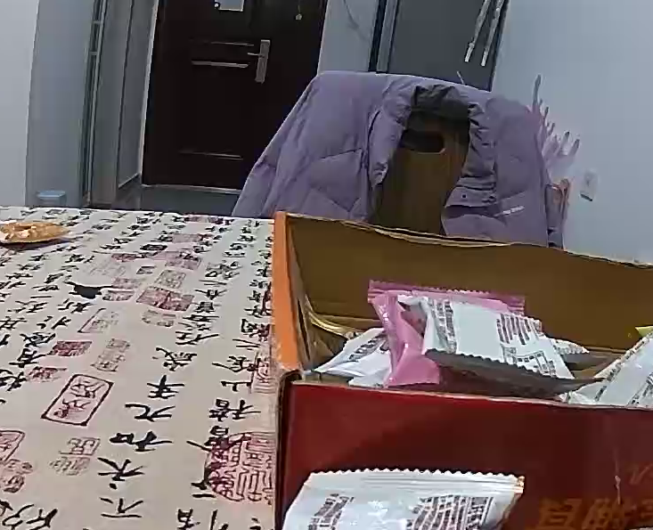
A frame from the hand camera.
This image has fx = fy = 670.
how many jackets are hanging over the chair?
just one
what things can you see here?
an open cardboard box with wrapped snacks, a table with a patterned cloth, a purple jacket on a chair and a dark door.
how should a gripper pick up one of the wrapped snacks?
gently, by the wrapper's edge
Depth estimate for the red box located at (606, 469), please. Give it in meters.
0.20 m
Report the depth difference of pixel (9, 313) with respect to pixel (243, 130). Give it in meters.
-4.37 m
